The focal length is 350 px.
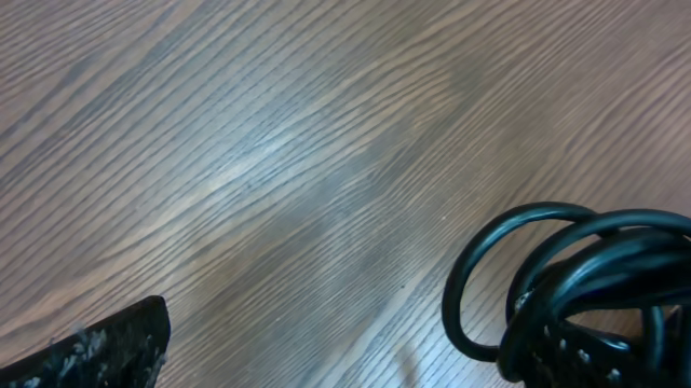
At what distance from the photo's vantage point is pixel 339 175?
283mm

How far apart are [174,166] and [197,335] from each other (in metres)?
0.127

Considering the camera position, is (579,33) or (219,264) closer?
(219,264)

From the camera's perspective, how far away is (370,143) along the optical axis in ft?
0.948

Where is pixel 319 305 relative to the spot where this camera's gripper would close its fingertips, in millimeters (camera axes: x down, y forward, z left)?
(54, 182, 21)

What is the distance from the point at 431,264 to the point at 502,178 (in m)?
0.101

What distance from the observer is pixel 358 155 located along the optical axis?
0.940 feet

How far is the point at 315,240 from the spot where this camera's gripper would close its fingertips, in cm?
18.4

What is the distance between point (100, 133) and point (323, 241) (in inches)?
7.11

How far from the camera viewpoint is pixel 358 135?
0.287 meters

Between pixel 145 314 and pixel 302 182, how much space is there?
0.650 ft

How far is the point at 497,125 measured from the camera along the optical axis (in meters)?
0.312

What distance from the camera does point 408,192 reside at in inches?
11.59

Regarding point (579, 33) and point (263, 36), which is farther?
point (579, 33)

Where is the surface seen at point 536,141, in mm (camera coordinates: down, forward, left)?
(-48, 320, -173)

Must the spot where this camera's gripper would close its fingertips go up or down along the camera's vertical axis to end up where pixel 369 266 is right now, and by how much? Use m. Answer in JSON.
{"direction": "down", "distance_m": 0.025}

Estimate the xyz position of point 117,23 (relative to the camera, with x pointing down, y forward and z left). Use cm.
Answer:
(-12.6, 25.4, 16.8)

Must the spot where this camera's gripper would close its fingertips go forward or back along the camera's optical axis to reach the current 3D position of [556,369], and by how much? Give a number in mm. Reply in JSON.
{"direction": "back", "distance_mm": 18}

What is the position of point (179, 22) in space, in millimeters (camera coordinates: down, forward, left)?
(-130, 262, 126)

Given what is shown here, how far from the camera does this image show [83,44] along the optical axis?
249 millimetres

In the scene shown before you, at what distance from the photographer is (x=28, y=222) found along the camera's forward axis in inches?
9.45

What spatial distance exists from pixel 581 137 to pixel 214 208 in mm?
335

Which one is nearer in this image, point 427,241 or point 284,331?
point 284,331

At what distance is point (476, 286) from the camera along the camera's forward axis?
0.304 m

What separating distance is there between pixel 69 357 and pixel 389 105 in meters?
0.267
